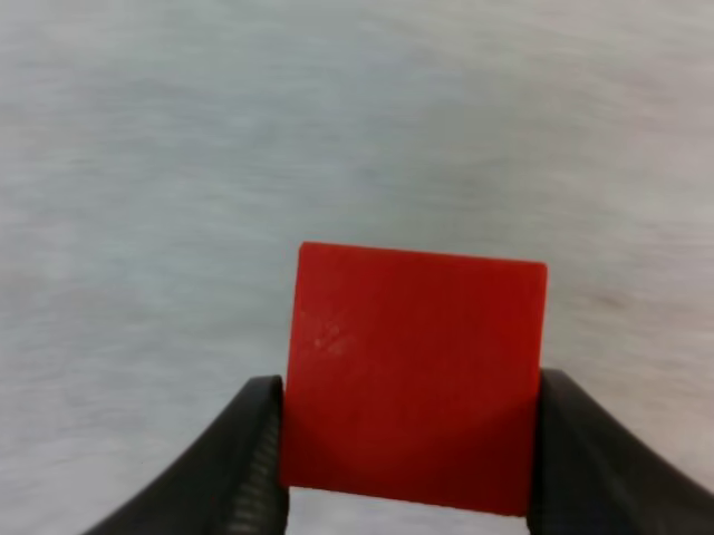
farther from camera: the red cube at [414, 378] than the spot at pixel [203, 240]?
No.
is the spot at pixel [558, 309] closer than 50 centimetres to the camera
Yes.
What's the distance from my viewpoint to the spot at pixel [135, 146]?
34 centimetres.
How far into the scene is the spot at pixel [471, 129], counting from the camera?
35 centimetres.
